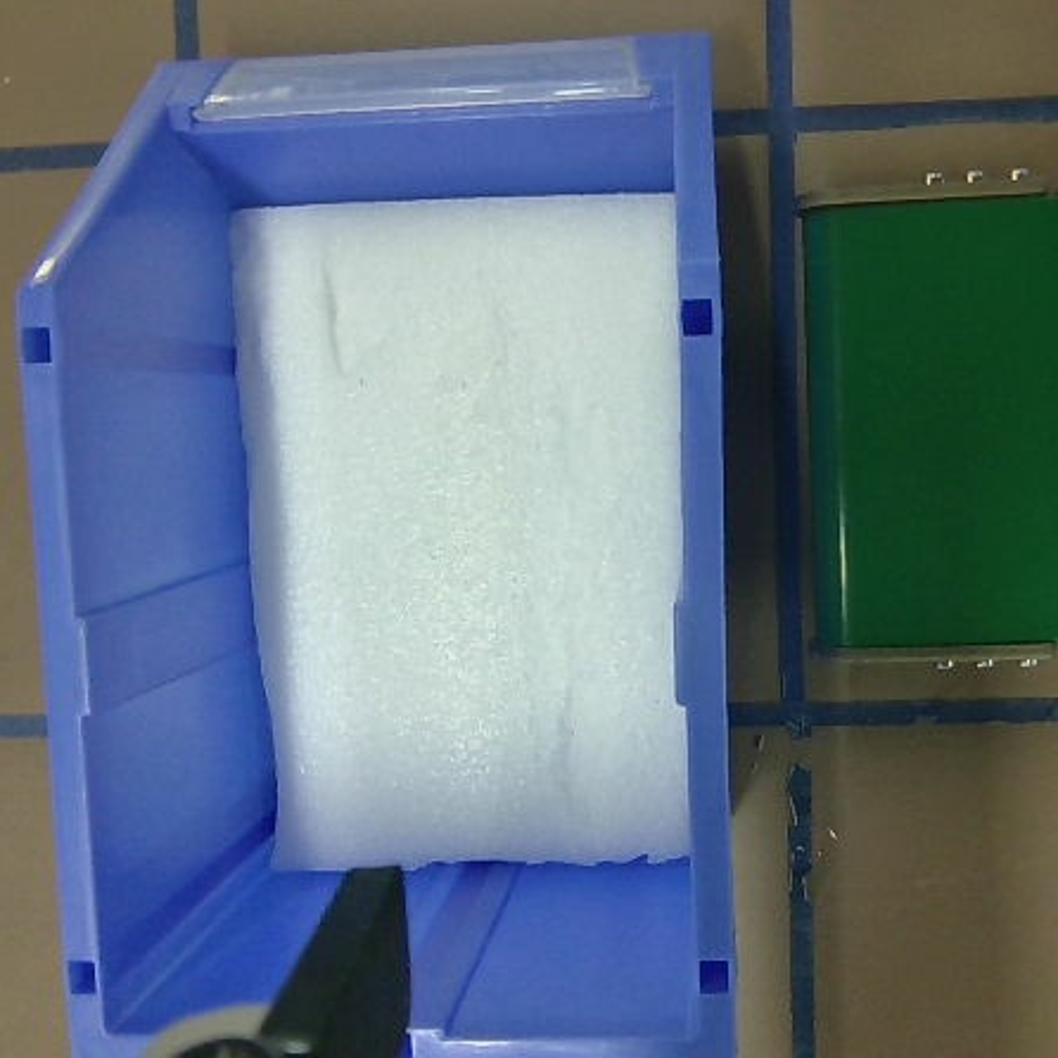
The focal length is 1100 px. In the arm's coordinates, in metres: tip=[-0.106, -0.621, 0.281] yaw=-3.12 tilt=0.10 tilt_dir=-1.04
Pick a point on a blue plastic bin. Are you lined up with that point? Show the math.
Blue plastic bin: at (537, 957)
Spot straight below the gripper: (721, 680)
Offset right in the picture ≈ -0.063 m
Offset up in the picture ≈ -0.104 m
Picture right, in the arm's axes = (cos(yaw), sin(yaw)) = (cos(-3.12), sin(-3.12)) = (-1.000, -0.022)
Picture up, in the arm's axes = (-sin(yaw), cos(yaw)) = (0.022, -1.000)
Move = offset right * picture right + offset up * picture up = -0.063 * (-1.000, -0.022) + (-0.104) * (0.022, -1.000) = (0.061, 0.105) m
Goal = tip + move = (-0.106, -0.621) + (0.061, 0.105) = (-0.045, -0.516) m
Distance to move = sqrt(0.061^2 + 0.105^2) = 0.121 m
Lined up (within 0.02 m)? 0.121 >= 0.02, so no
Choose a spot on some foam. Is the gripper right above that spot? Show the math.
Foam: at (463, 404)
Spot straight below the gripper: (721, 680)
Offset right in the picture ≈ -0.094 m
Offset up in the picture ≈ 0.085 m
Picture right, in the arm's axes = (cos(yaw), sin(yaw)) = (cos(-3.12), sin(-3.12)) = (-1.000, -0.022)
Picture up, in the arm's axes = (-sin(yaw), cos(yaw)) = (0.022, -1.000)
Move = offset right * picture right + offset up * picture up = -0.094 * (-1.000, -0.022) + 0.085 * (0.022, -1.000) = (0.096, -0.083) m
Goal = tip + move = (-0.106, -0.621) + (0.096, -0.083) = (-0.010, -0.704) m
Distance to move = sqrt(0.096^2 + (-0.083)^2) = 0.127 m
Lined up (within 0.02 m)? 0.127 >= 0.02, so no
